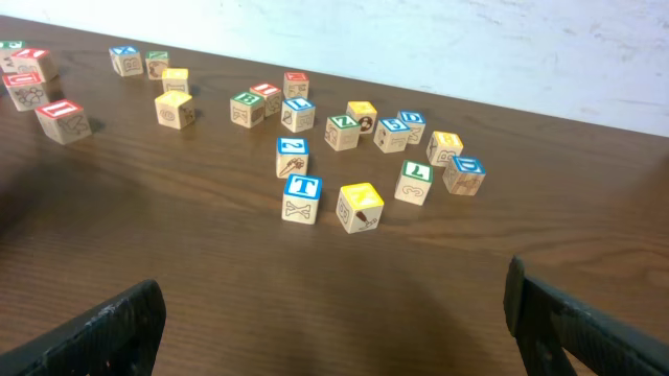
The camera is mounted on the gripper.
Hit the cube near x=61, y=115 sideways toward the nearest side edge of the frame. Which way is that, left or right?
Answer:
Left.
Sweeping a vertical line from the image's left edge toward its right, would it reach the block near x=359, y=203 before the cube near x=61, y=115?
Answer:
No.
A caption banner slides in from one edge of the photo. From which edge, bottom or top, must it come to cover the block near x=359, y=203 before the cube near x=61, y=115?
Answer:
Bottom.
